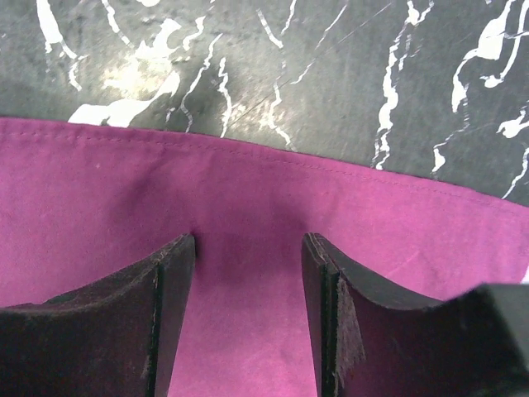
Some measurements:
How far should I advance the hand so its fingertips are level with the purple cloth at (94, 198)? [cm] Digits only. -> 0.8
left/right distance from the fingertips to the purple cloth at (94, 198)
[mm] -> left 65
